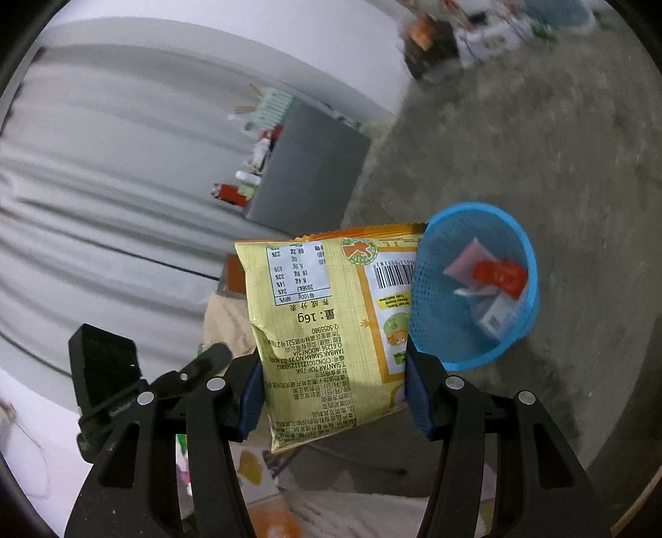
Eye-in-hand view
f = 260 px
Q1. Give me the depth of the spot at pixel x=285, y=92. I need it in centimetres. Number only.
A1. 87.4

Q2. How far does the spot at pixel x=427, y=183 lie from the point of view of this shot, in centimetres? Number only.
A2. 72.3

Q3. depth of the spot at pixel x=180, y=338 relative to the spot at pixel x=491, y=208, how much more
I need it in centimetres. Number only.
A3. 86.0

Q4. Distance from camera: which is greater, the spot at pixel x=518, y=102 or the spot at pixel x=212, y=80?
A4. spot at pixel x=212, y=80

Q5. How far away from the viewer does the spot at pixel x=192, y=237 sit, in centimetres? Number only.
A5. 105.2

